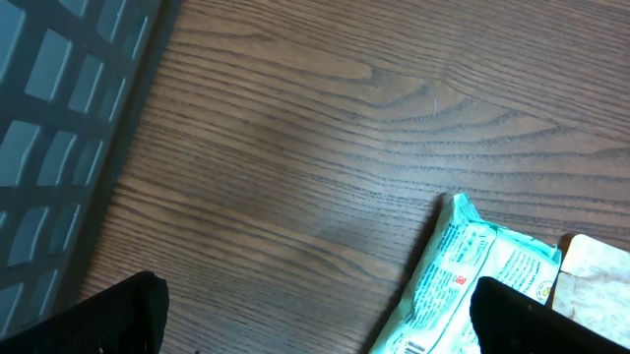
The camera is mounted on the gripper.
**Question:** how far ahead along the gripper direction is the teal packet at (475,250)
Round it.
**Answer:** ~7 cm.

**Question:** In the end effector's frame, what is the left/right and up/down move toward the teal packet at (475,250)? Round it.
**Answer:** Right 9 cm and down 4 cm.

